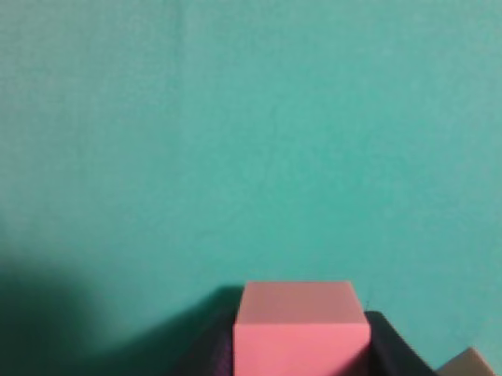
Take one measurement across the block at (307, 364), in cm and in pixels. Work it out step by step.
Real size ≈ 2.9 cm
Edge pixels: (234, 364), (366, 364)
Size in pixels = 366 - 234 = 132 px
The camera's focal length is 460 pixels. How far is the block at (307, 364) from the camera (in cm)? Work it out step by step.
Depth = focal length × real size / size in pixels = 460 × 2.9 / 132 = 10.1 cm
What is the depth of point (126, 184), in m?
0.14
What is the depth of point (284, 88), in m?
0.14
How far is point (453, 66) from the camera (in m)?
0.14
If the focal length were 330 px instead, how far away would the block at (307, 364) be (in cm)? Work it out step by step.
Depth = focal length × real size / size in pixels = 330 × 2.9 / 132 = 7.2 cm
